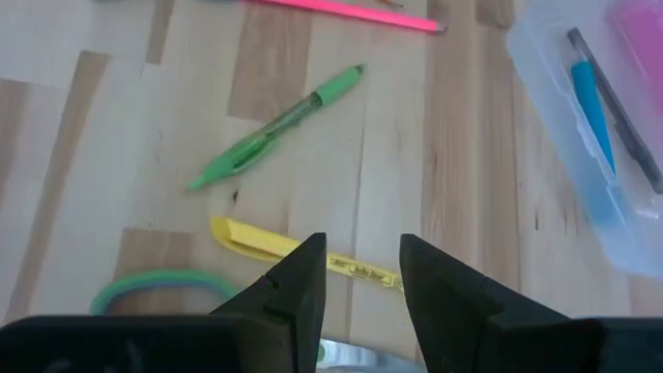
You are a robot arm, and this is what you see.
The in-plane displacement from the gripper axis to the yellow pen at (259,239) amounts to 52 mm to the left and 38 mm down.
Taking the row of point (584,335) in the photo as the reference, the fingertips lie above it.
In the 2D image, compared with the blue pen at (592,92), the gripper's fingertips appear lower.
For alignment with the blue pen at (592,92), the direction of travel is right.
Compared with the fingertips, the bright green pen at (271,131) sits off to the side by 48 mm to the left.
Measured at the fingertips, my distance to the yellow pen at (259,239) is 97 mm.
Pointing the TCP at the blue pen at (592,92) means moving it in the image up.
